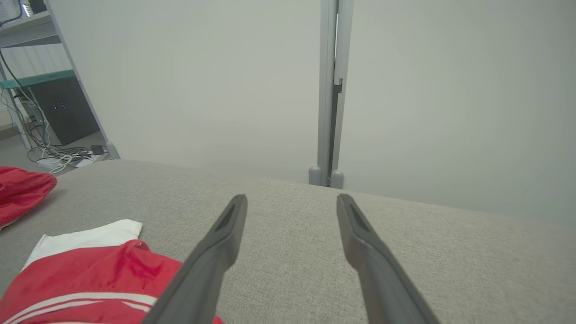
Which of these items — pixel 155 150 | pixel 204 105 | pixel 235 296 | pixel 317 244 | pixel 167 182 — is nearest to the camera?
pixel 235 296

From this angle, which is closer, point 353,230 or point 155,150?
point 353,230

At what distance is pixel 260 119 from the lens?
714 millimetres

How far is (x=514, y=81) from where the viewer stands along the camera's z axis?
0.438 metres

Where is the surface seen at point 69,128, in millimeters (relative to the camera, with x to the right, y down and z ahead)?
(-1746, -415, 1727)

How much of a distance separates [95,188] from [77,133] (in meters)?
1.988

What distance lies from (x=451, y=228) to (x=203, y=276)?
1.148ft

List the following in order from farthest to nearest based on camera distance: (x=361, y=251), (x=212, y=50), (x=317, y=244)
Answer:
(x=212, y=50) > (x=317, y=244) > (x=361, y=251)

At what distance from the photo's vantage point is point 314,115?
64.8 centimetres

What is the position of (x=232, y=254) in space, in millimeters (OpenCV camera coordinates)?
(-20, 28, 82)

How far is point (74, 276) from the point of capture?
7.68 inches

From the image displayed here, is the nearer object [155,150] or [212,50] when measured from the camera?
[212,50]

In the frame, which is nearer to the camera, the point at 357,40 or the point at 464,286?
the point at 464,286

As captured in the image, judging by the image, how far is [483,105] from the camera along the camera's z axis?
0.480m

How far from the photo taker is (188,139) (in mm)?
862

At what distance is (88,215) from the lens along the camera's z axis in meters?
0.340

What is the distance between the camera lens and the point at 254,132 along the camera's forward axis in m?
0.743

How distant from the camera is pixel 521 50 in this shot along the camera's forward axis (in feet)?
1.341

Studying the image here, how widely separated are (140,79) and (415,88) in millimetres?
882

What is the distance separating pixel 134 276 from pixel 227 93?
0.613 m

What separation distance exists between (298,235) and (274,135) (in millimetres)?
494

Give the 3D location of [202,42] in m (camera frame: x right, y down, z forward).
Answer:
(-0.246, -0.404, 0.643)

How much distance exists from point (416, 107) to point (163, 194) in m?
0.586
